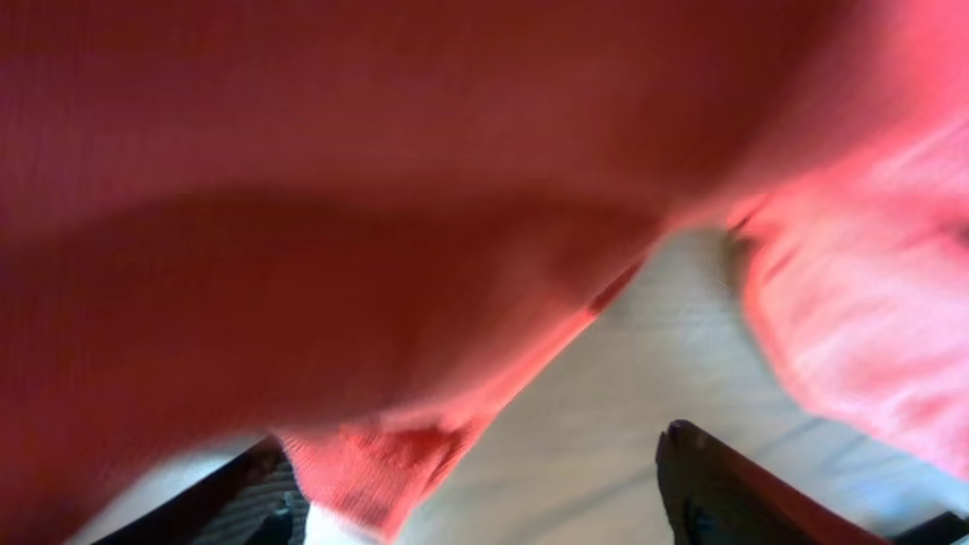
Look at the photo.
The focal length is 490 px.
### In the wrist camera image, what side-to-side and up-down translation aligns the tool tip with the coral cloth at column 338, row 191?
Move 1.0 inches to the left and 1.9 inches up.

### Measured only along the gripper's pointing direction, how far away from the fingertips is the coral cloth at column 338, row 191?
0.4 inches more.

